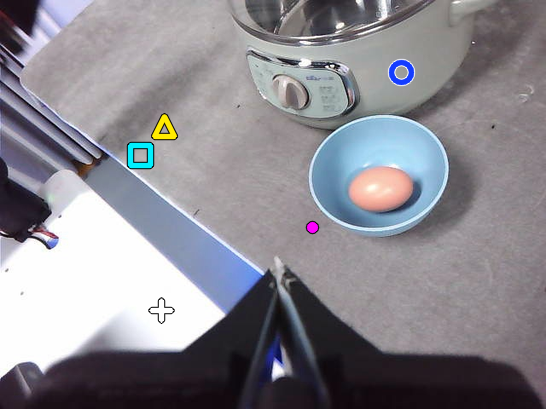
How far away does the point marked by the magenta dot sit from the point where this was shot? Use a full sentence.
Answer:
From the lens, the point marked by the magenta dot is about 396 mm away.
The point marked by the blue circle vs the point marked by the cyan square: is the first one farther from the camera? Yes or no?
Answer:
no
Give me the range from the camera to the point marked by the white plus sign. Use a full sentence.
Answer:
The camera depth at the point marked by the white plus sign is 405 mm.
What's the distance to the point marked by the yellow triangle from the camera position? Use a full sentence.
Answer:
The point marked by the yellow triangle is at a depth of 530 mm.
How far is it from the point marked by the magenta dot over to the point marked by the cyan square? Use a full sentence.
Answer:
The Euclidean distance from the point marked by the magenta dot to the point marked by the cyan square measures 268 mm.
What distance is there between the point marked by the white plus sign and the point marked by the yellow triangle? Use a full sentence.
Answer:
The actual distance between the point marked by the white plus sign and the point marked by the yellow triangle is close to 254 mm.
